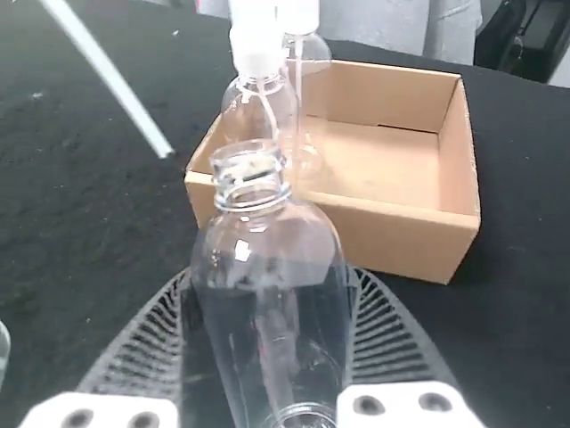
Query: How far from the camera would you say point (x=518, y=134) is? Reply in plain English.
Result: 31.7 cm or so.
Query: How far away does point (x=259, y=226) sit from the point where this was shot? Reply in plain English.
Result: Estimated at 10.2 cm.
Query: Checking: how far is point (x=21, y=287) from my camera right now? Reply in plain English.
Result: The depth is 23.8 cm.
